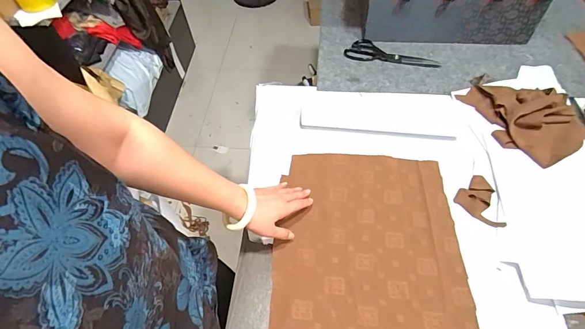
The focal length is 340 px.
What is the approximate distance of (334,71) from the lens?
92.0 centimetres

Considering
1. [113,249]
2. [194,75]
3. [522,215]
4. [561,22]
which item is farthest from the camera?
[194,75]

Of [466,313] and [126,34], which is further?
[126,34]

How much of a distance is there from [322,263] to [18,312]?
20.78 inches

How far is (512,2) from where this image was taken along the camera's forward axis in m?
0.87

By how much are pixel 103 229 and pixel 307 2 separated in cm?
257.5

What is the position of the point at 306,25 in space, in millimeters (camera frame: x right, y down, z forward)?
(95, -936, 2274)

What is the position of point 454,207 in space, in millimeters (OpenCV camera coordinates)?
(332, 88, 695)

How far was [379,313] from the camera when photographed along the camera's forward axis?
1.903 ft

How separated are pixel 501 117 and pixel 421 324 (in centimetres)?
52.0

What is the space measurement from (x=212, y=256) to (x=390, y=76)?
66.2 cm

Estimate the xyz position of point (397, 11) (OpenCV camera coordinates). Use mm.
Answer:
(285, -414, 915)

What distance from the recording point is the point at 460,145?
2.534 feet

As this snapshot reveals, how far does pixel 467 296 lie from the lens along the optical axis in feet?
1.94

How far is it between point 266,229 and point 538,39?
1009mm

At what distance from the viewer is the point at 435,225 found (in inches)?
26.38

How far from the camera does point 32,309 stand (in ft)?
0.52

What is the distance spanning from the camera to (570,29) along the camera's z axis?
41.68 inches

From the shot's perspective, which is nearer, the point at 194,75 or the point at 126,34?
the point at 126,34

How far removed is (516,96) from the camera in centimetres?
81.9

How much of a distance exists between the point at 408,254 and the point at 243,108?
156.9cm

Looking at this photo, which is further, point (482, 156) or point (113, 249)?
point (482, 156)

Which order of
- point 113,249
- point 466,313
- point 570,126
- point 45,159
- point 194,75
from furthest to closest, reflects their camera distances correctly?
point 194,75, point 570,126, point 466,313, point 113,249, point 45,159
